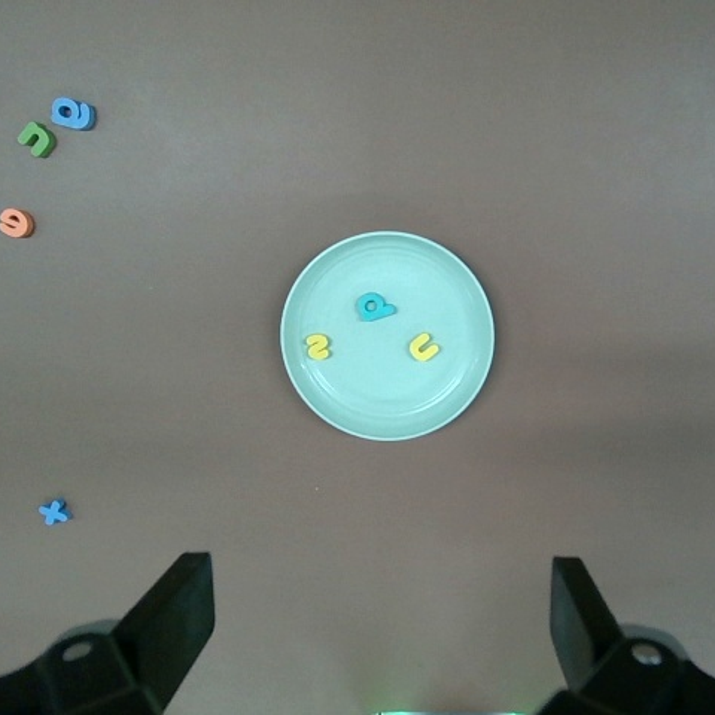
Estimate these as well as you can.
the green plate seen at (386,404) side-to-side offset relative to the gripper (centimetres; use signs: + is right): -2.4
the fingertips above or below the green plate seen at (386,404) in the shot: below
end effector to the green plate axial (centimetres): 40.9
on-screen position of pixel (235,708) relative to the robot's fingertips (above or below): below
